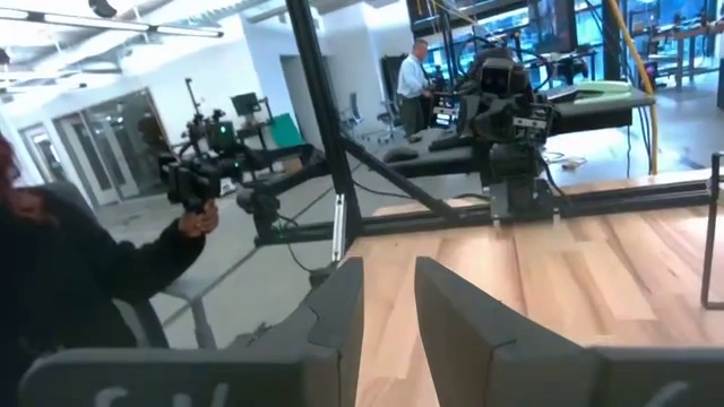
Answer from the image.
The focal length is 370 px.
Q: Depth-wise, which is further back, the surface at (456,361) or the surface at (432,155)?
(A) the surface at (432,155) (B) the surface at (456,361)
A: A
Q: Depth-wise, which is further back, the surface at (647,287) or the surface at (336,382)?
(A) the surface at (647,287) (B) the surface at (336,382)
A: A
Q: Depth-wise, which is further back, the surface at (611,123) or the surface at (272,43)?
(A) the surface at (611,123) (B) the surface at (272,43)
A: B
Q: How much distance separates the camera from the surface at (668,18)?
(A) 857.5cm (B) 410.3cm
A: B
